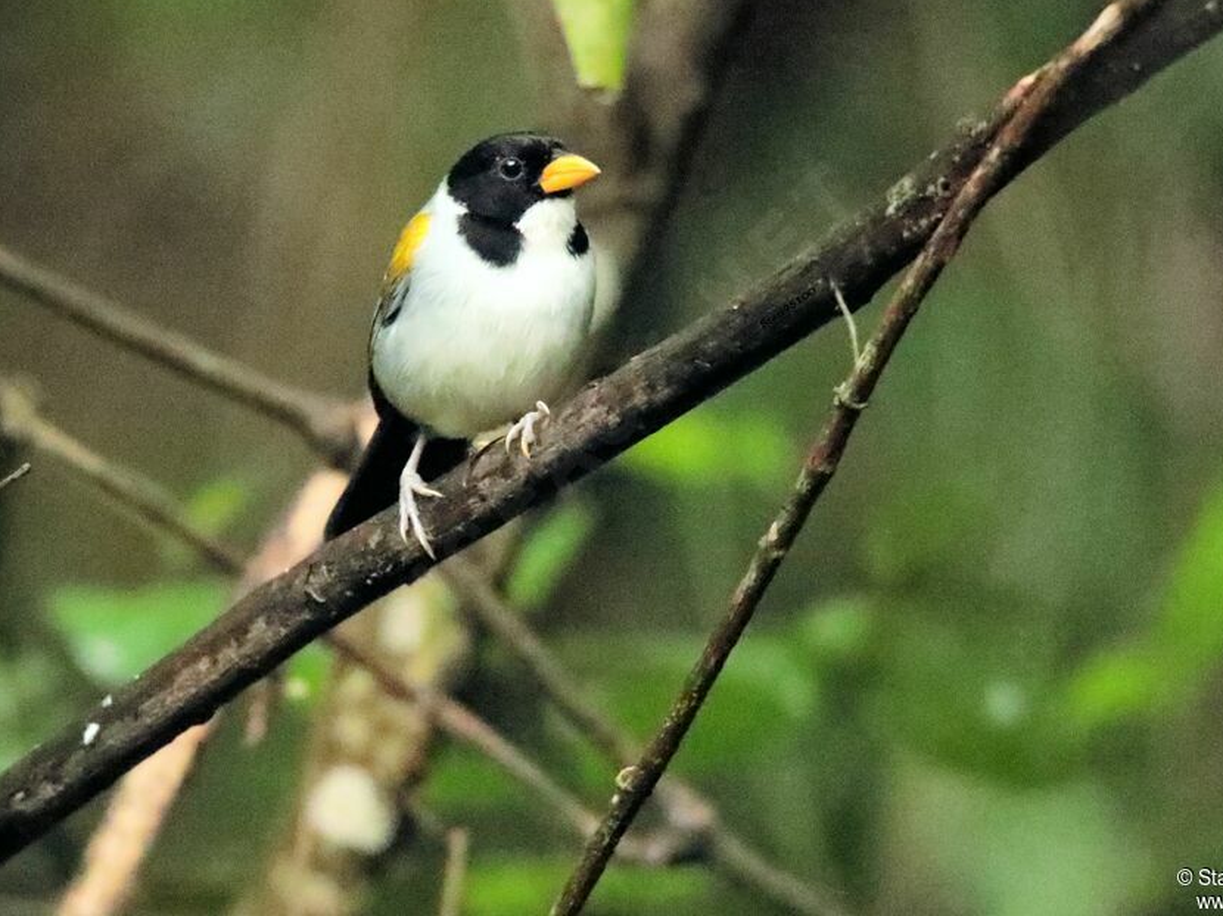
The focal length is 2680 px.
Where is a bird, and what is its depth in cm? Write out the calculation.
Pixel: (473, 323)
Edges: (329, 539), (554, 139)
Size in pixels = sqrt((554 - 329)**2 + (539 - 139)**2) = 459 px
Real size ~ 12.1 cm
Distance from the camera = focal length * real size / size in pixels = 2680 * 12.1 / 459 = 70.6 cm
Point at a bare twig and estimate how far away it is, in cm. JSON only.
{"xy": [167, 348], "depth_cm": 76.4}
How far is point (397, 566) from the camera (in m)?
0.55
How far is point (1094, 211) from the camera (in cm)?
85.1
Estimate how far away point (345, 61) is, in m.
1.03
